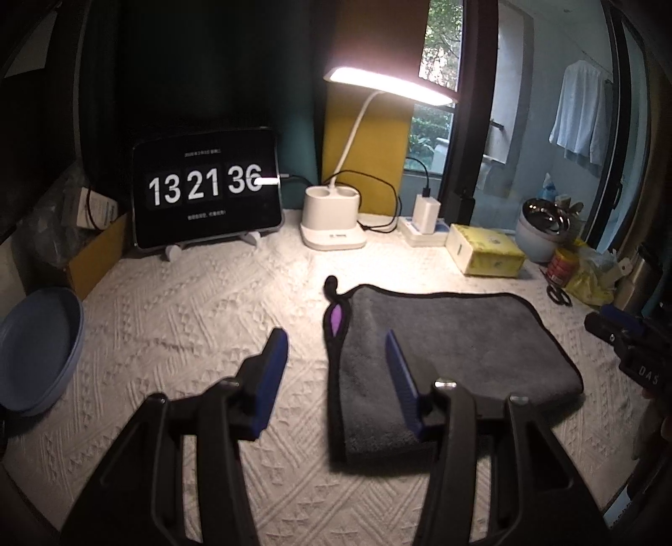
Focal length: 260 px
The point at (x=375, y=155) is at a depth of 39 centimeters.
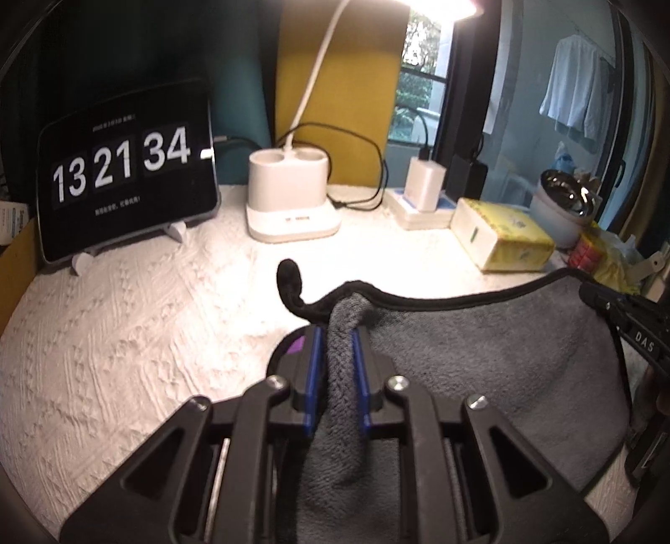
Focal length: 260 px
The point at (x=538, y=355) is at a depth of 14 centimeters.
